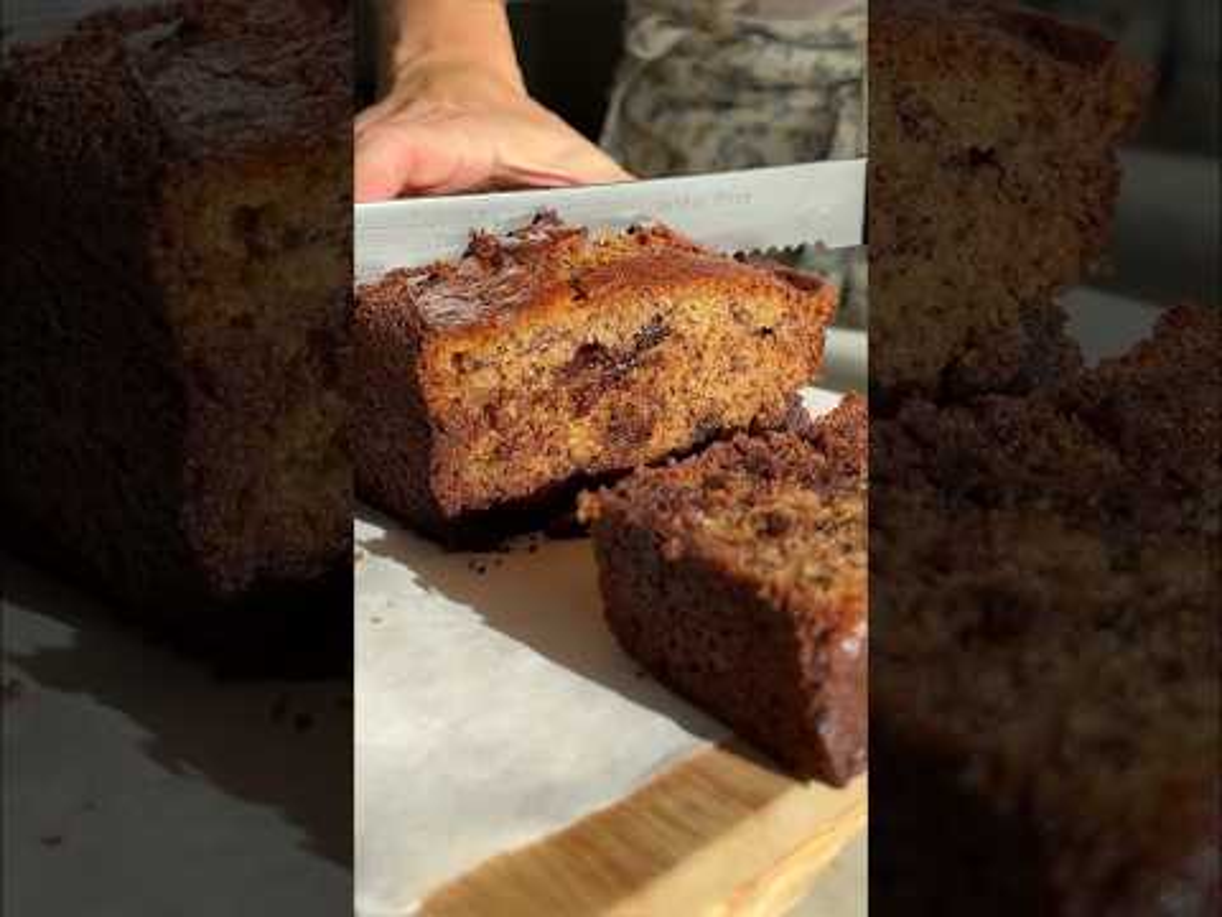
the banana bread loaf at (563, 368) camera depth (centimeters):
63.8
